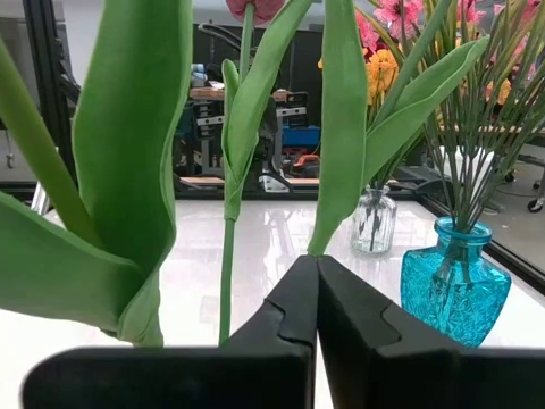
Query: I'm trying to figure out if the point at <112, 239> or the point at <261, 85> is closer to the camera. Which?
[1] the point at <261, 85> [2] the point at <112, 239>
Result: [2] the point at <112, 239>
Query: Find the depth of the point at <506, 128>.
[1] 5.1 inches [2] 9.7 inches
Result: [2] 9.7 inches
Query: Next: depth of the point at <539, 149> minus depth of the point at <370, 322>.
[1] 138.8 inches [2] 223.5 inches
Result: [1] 138.8 inches
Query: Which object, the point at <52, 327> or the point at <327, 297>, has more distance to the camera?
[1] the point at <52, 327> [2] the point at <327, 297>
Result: [1] the point at <52, 327>
